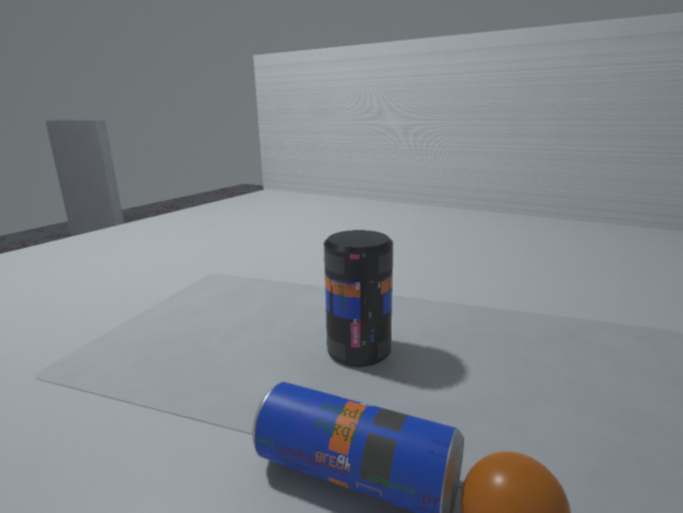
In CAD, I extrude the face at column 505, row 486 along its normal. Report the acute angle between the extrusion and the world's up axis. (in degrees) ~30 deg
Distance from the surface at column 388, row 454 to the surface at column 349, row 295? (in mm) ~163 millimeters
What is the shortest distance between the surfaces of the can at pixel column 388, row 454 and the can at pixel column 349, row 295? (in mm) ~90 millimeters
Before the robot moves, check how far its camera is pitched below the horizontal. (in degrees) ~19 deg
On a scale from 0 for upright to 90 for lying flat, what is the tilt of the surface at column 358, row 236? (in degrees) ~90 deg
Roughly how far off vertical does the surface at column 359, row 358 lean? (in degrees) ~0 deg
